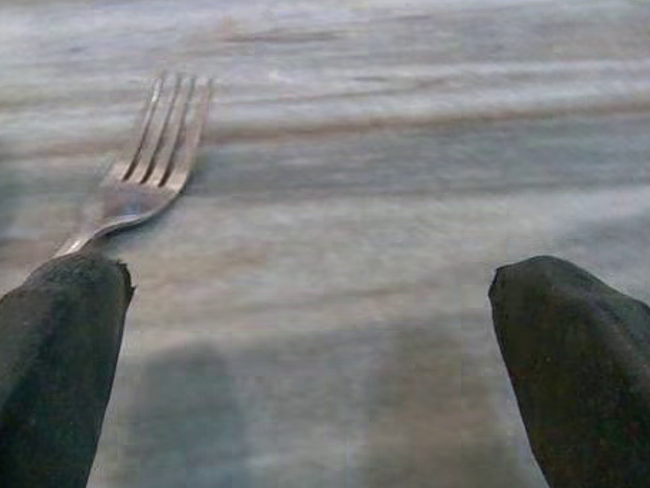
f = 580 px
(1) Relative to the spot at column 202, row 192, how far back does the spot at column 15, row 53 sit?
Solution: Looks like 6.4 cm.
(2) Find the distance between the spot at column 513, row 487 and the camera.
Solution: Maybe 9.3 cm.
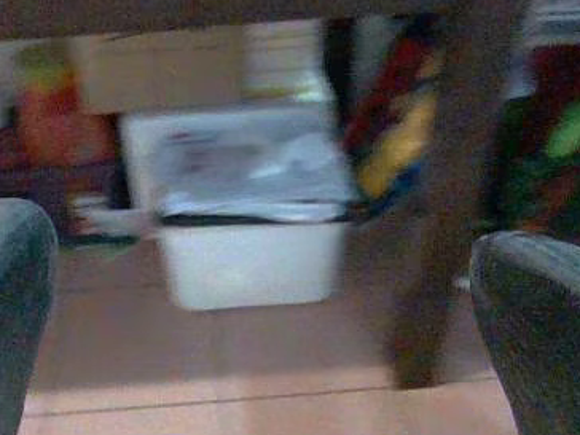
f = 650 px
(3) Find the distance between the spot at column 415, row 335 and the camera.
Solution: Maybe 98.2 cm.
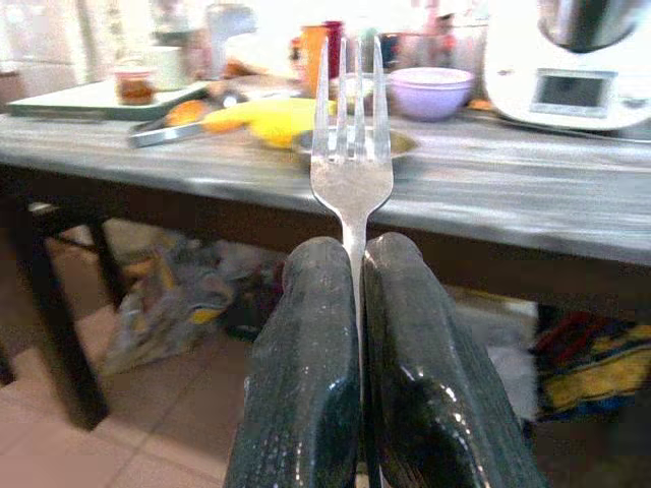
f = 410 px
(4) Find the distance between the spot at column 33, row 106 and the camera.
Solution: Maybe 76.1 cm.
